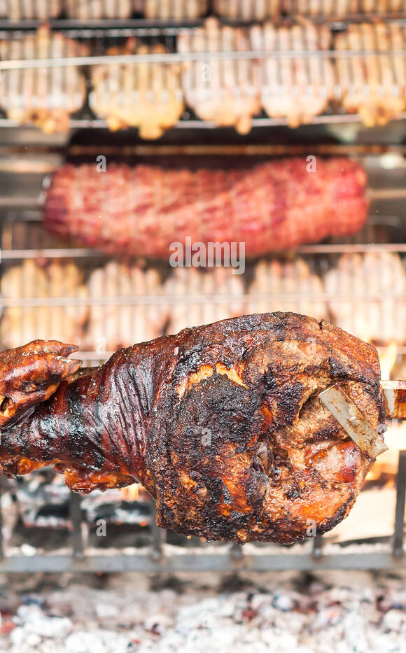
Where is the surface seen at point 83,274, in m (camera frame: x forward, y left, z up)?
(4.05, 0.62, 0.27)

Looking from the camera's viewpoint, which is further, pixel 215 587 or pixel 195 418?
pixel 215 587

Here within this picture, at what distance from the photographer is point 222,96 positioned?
3633 millimetres

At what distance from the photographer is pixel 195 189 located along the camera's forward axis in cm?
387

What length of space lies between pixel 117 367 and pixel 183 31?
2.40 m

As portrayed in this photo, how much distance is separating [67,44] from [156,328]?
1.45 meters

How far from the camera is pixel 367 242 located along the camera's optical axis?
13.8ft

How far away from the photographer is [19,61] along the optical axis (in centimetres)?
367

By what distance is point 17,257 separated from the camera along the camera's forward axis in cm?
402

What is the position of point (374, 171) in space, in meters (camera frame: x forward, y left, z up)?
(4.27, -0.95, 0.86)

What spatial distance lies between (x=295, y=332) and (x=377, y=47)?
2.61m

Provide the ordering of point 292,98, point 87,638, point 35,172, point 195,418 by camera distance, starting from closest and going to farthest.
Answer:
point 195,418, point 87,638, point 292,98, point 35,172

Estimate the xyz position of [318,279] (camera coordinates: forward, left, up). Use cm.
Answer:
(394, -58, 24)

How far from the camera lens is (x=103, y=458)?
5.97ft

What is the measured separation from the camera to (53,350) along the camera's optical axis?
1.68m

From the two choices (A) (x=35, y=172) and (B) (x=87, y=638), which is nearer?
(B) (x=87, y=638)

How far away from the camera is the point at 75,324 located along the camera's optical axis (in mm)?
3900

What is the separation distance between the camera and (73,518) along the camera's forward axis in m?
2.61

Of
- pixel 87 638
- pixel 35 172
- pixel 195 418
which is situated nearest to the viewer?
pixel 195 418

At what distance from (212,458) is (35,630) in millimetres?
1287

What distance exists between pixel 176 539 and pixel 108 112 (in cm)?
197

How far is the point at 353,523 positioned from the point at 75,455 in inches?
64.1
